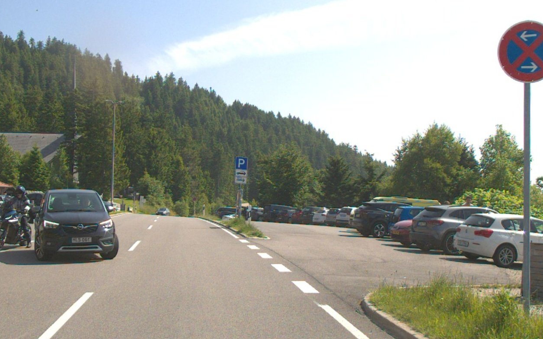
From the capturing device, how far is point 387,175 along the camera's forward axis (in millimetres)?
65798

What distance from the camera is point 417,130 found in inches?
2395

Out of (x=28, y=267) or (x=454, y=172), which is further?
(x=454, y=172)

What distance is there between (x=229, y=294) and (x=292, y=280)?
85.7 inches

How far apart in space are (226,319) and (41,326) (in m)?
2.20

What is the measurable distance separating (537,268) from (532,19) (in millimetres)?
5916

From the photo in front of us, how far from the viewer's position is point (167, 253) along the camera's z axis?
17923 millimetres

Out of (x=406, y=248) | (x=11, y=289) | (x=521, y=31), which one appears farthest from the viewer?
(x=406, y=248)

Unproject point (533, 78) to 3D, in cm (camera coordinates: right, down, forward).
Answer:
(259, -86, 716)

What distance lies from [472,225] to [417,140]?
40.5 m

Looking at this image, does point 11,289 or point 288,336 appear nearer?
point 288,336

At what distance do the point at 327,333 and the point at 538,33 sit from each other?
369 centimetres

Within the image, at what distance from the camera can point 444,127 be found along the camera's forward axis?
61.2m

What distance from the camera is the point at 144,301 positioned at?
998 centimetres

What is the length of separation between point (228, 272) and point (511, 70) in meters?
7.73

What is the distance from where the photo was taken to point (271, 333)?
7730 mm

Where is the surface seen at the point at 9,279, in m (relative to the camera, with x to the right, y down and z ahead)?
(-4.73, 1.90, 12.27)

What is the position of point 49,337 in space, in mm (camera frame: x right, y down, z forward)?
(-2412, 1733, 7380)

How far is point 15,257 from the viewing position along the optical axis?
16550mm

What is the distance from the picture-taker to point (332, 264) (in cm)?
1582

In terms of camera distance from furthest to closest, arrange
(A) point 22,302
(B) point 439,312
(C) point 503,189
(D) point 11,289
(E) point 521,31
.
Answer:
(C) point 503,189, (D) point 11,289, (A) point 22,302, (B) point 439,312, (E) point 521,31

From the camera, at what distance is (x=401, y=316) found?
26.9ft

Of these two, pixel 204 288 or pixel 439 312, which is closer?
pixel 439 312
